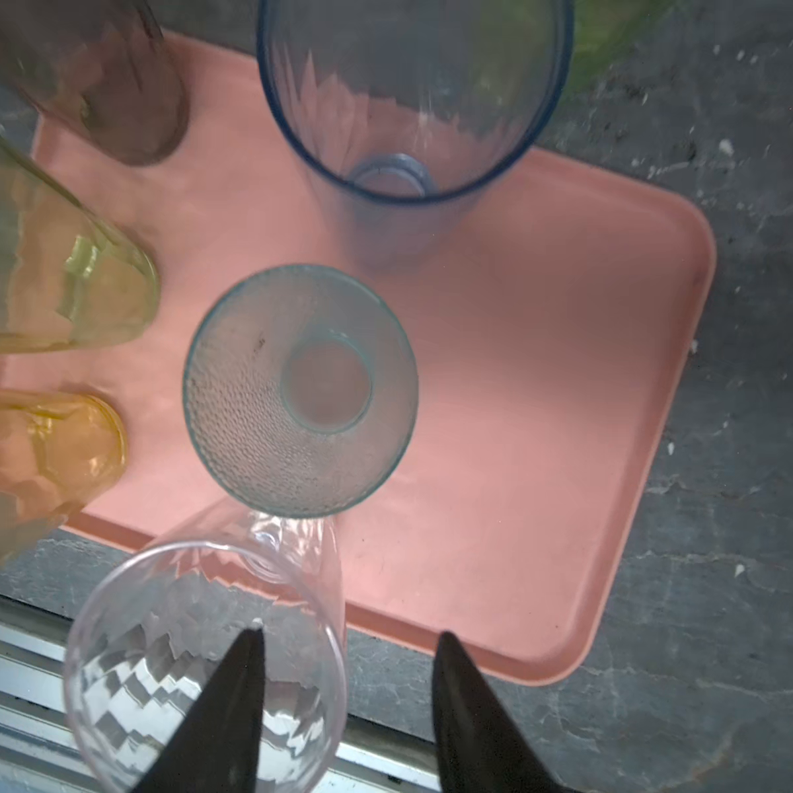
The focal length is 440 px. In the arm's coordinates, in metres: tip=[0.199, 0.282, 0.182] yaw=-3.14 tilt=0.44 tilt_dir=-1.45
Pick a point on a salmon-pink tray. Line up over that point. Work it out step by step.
Salmon-pink tray: pixel (549, 312)
Going straight down, the gripper lands at: (357, 478)
Offset right in the picture: about 0.110 m
Offset up in the picture: about 0.092 m
Picture right, in the arm's axes = (cos(yaw), sin(yaw)) = (cos(-3.14), sin(-3.14)) = (-1.000, -0.002)
Picture up, in the arm's axes = (-sin(yaw), cos(yaw)) = (0.002, -1.000)
Move = offset right * picture right + offset up * picture up = 0.110 * (-1.000, -0.002) + 0.092 * (0.002, -1.000) = (-0.110, -0.092) m
Target = tip + move = (0.199, 0.282) + (-0.110, -0.092) = (0.089, 0.190) m
Length of the move = sqrt((-0.110)^2 + (-0.092)^2) = 0.143 m
Lined up to begin with (within 0.02 m)? 0.143 >= 0.02, so no
